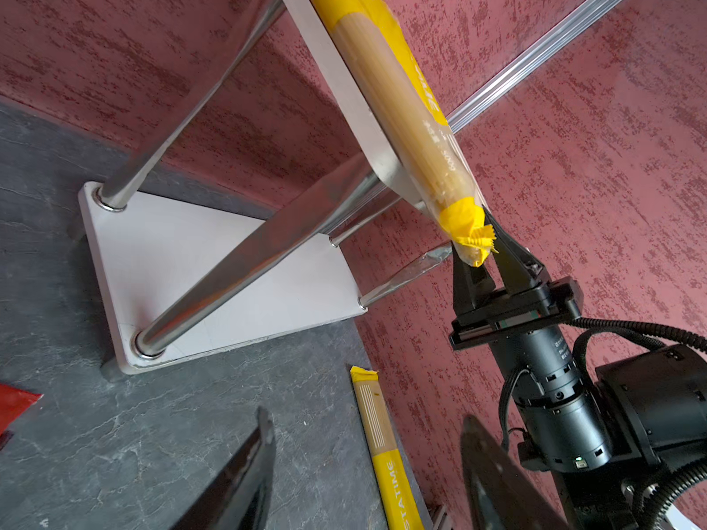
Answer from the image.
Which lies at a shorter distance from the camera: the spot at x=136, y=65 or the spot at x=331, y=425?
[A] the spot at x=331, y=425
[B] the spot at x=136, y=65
[B]
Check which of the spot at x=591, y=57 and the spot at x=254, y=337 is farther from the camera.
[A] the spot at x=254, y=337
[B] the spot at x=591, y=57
[B]
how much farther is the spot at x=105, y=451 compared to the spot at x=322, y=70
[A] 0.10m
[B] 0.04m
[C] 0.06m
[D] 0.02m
[A]
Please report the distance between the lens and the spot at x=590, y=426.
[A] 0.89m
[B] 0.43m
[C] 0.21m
[C]
